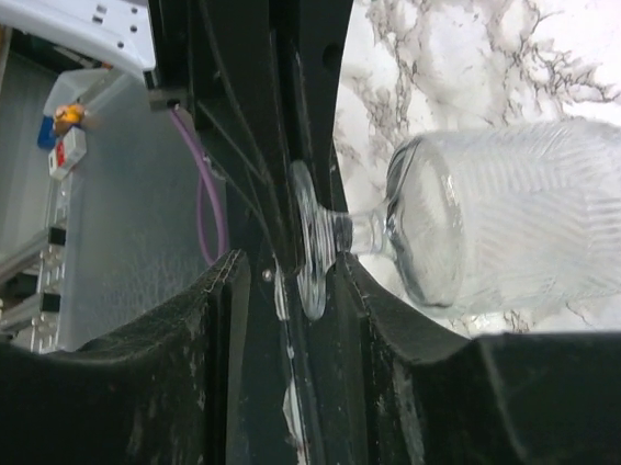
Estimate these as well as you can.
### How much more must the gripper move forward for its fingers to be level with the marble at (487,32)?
11.1 inches

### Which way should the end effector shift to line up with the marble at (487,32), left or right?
right

